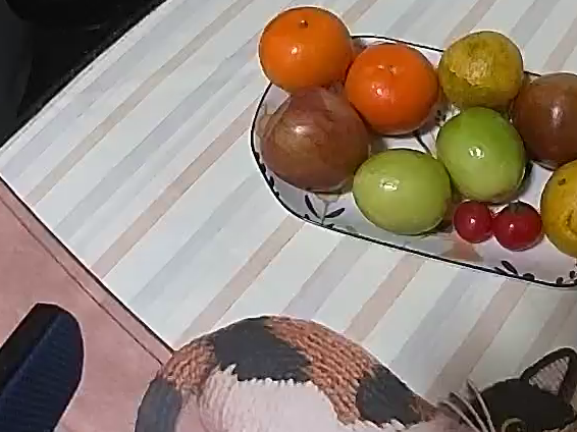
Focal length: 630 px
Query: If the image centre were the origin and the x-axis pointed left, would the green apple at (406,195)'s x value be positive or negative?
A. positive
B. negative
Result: B
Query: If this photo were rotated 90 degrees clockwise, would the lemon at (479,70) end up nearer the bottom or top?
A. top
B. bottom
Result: B
